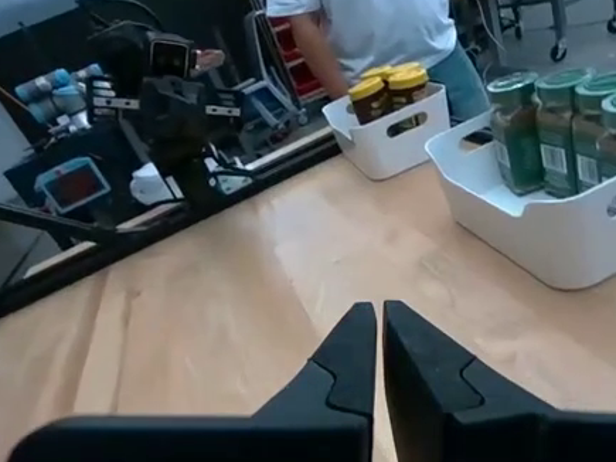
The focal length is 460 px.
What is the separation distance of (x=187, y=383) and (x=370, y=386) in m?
0.374

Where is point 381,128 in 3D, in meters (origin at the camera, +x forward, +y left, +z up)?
(0.569, -0.093, 0.128)

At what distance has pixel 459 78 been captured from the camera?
1.216m

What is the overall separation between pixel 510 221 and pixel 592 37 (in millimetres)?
3945

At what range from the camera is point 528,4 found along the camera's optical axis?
3.956 m

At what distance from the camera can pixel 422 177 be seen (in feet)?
1.874

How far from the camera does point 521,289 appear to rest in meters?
0.339

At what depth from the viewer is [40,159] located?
2822 mm

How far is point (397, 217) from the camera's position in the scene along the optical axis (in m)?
0.510

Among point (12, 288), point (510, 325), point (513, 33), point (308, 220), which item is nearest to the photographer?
point (510, 325)

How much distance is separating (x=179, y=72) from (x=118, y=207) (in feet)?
8.024

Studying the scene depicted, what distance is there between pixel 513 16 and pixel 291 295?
4521mm

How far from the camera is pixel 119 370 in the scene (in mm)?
462

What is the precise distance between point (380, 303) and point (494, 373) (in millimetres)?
330

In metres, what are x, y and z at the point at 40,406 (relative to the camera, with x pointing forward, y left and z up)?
(0.462, 0.265, -0.174)

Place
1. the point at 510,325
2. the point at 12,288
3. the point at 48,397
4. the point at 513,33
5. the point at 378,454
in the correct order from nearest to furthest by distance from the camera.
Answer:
1. the point at 378,454
2. the point at 510,325
3. the point at 48,397
4. the point at 12,288
5. the point at 513,33

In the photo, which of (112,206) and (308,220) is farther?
(112,206)

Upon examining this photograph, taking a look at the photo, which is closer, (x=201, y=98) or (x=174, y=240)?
(x=201, y=98)

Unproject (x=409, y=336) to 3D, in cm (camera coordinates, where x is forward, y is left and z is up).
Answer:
(8.2, -1.9, -1.9)

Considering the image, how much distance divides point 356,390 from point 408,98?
0.570 metres

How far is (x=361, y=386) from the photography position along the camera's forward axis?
0.064 meters

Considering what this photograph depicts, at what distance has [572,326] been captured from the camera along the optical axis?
29.3 centimetres

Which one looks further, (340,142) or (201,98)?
(340,142)
